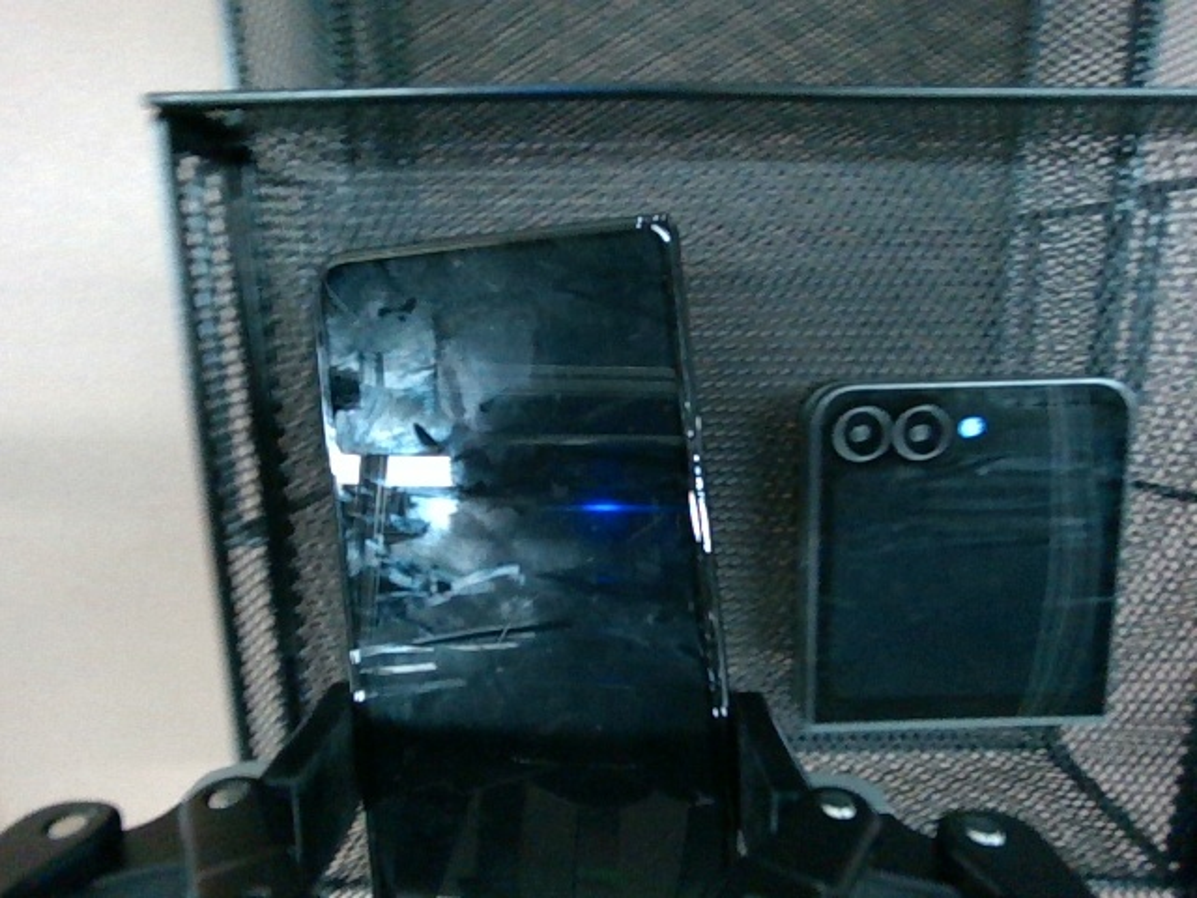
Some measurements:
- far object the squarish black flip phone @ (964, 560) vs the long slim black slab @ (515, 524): squarish black flip phone
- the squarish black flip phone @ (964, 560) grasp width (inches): 2.8
